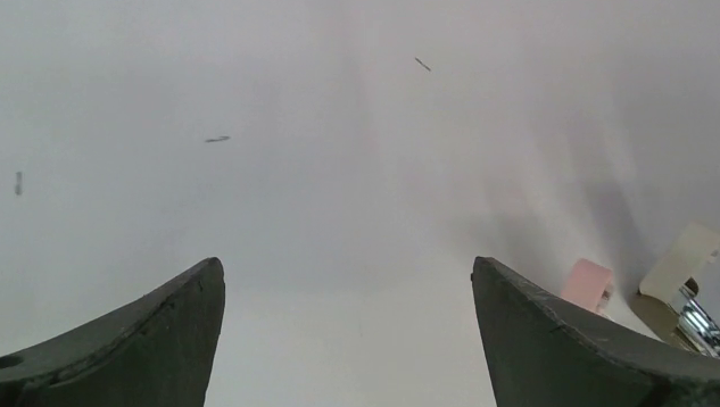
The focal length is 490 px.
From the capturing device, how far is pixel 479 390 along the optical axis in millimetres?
257

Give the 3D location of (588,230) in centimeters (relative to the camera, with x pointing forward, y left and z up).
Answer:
(30.0, -14.0, -1.6)

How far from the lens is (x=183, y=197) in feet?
0.846

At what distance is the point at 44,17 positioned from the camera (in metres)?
0.274

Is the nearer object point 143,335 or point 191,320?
point 143,335

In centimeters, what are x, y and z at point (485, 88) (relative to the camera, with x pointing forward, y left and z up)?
(31.7, -8.0, 7.4)

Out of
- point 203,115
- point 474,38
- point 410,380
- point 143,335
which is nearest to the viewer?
point 143,335

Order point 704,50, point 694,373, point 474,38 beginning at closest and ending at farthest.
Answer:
point 694,373
point 474,38
point 704,50

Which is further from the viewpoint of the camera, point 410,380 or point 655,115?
point 655,115

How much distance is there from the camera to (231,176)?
0.875ft

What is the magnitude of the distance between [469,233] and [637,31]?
21.3 cm

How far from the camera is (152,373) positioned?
0.094 metres

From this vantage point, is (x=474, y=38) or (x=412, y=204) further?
(x=474, y=38)

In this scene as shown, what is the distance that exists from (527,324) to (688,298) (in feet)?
0.740

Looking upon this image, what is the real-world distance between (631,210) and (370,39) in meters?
0.198

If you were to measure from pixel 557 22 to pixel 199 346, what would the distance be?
330 mm

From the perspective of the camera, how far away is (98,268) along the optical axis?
9.41 inches

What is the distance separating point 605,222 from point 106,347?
29.6 cm

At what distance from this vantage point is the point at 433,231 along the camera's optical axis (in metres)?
0.280

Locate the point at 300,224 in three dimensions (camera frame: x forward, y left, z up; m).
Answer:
(0.266, 0.032, -0.012)

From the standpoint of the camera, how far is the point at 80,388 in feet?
0.228

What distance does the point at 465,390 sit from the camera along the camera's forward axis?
10.07 inches

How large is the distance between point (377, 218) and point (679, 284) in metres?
0.166
